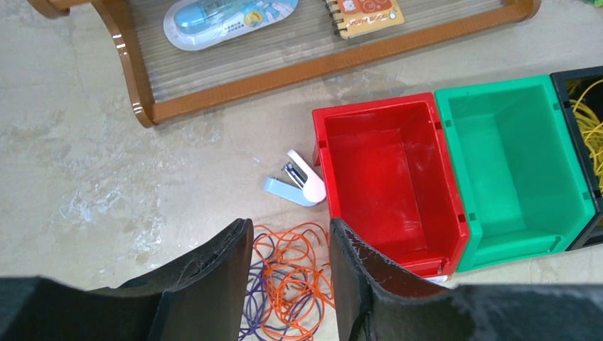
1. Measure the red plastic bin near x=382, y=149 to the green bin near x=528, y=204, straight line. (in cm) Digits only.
17.5
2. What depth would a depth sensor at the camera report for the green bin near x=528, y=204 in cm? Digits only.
34.2
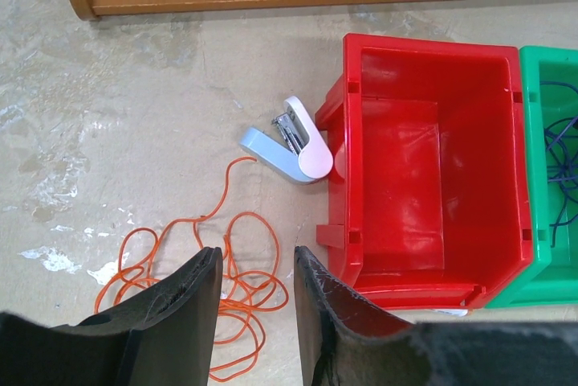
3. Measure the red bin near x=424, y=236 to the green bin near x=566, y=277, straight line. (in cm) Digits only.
10.4
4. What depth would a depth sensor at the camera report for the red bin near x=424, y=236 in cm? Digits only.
28.6
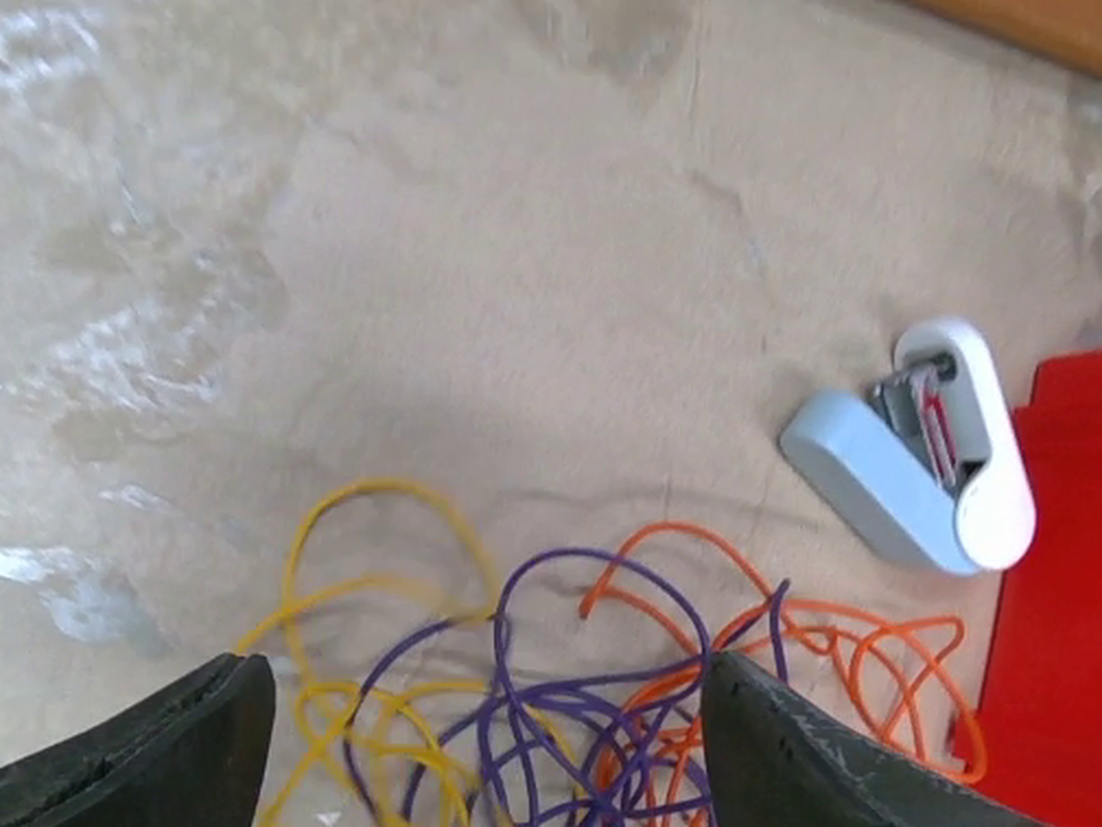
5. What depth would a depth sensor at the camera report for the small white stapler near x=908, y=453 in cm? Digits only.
23.5
